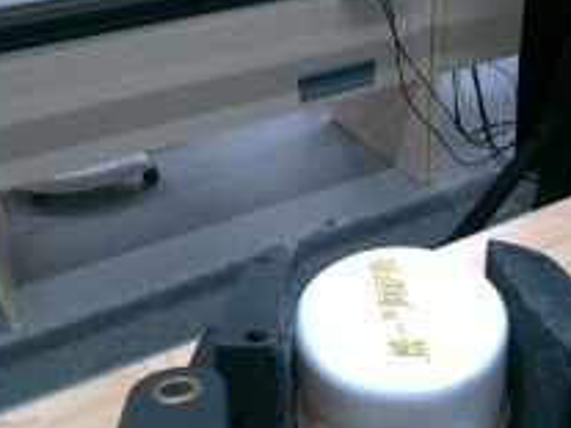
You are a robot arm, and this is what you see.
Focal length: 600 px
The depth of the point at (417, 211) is 168.3 centimeters.
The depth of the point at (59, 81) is 128.2 centimeters.
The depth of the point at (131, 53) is 131.1 centimeters.
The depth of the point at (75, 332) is 141.5 centimeters.
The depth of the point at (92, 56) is 128.4 centimeters.
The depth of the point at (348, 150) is 202.1 centimeters.
